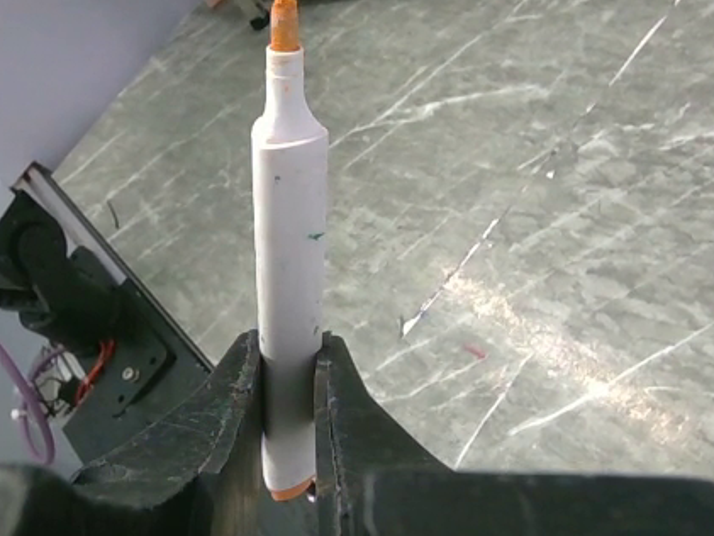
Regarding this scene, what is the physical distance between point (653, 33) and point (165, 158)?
44.6 centimetres

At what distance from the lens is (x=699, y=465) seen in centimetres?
34.1

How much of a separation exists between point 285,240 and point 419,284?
349mm

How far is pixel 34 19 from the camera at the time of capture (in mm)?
696

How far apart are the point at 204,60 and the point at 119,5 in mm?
140

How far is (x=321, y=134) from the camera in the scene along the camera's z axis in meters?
0.109

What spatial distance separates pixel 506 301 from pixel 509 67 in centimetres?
19.3

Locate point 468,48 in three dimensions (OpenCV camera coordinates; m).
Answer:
(0.089, -0.175, 0.537)

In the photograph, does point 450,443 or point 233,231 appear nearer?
point 450,443

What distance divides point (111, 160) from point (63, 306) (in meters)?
0.242

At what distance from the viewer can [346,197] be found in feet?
1.726

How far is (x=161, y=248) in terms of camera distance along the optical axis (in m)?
0.603

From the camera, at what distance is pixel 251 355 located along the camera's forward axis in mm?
126

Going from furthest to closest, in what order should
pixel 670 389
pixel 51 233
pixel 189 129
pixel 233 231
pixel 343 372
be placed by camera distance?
pixel 189 129 → pixel 233 231 → pixel 51 233 → pixel 670 389 → pixel 343 372

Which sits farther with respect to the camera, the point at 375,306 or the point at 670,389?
the point at 375,306

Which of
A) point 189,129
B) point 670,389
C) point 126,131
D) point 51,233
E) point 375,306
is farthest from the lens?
point 126,131

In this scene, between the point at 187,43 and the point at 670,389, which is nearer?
the point at 670,389

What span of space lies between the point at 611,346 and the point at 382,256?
0.555ft

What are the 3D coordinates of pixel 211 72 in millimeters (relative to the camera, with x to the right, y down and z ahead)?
(-154, -206, 692)

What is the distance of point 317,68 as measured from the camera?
61.4cm

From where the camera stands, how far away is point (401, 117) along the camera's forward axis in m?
0.537

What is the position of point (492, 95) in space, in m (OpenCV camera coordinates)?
(0.101, -0.129, 0.505)

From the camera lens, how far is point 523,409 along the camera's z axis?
1.286 feet
